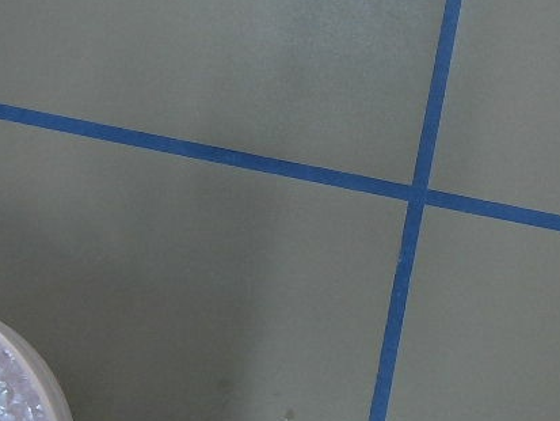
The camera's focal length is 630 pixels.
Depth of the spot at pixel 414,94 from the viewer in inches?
About 16.0 inches.

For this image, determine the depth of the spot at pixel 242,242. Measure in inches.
About 15.6 inches.

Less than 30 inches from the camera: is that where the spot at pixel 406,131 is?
Yes.

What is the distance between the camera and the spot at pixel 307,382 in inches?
About 15.3 inches.

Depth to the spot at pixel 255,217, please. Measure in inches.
About 15.7 inches.

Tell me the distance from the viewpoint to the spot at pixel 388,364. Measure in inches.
About 15.3 inches.

